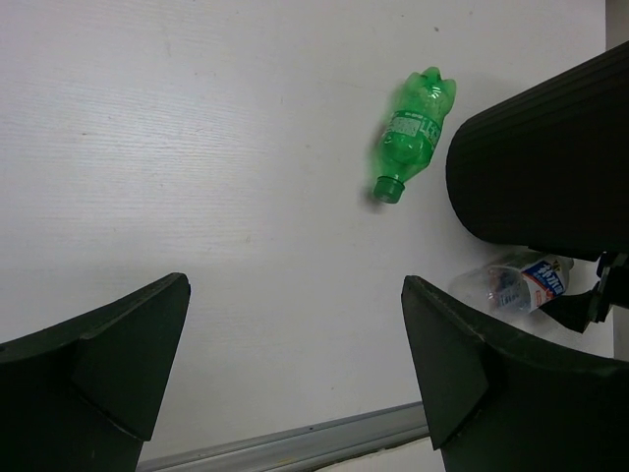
Distance of the green bottle seen at (413, 133) from the lens?
41 cm
From where this photo was taken, how far away is the spot at pixel (577, 344)?
61 cm
Please report the distance between the lens and the spot at pixel (47, 343).
8 cm
Which has more distance from the camera: the spot at pixel (528, 46) or the spot at pixel (386, 355)?
the spot at pixel (528, 46)
Tell me how far into the scene the spot at pixel (27, 240) sits, measured from the camera.
31 cm
